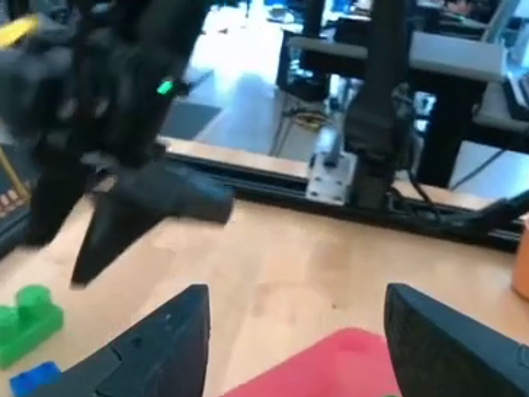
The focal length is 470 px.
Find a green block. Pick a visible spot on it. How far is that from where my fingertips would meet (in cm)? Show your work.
Where the fingertips would meet: at (294, 313), depth ≈ 11.0 cm
Green block: at (16, 327), depth ≈ 36.1 cm
Forward = object depth - fingertip depth = 36.1 - 11.0 = 25.1 cm
Right of the fingertips ≈ -19.0 cm
Down from the fingertips ≈ 5.5 cm
Total distance = √(forward² + right² + down²) = √(25.1² + (-19.0)² + 5.5²) = 32.0 cm
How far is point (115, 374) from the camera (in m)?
0.067
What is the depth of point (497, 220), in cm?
59.2
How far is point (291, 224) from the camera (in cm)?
60.2
